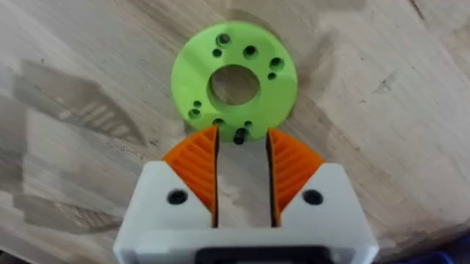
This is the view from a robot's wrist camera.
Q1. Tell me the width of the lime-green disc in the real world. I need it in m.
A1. 0.086m

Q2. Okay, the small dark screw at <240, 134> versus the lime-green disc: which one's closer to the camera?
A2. the lime-green disc

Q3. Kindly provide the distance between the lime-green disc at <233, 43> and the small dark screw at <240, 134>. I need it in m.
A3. 0.066m

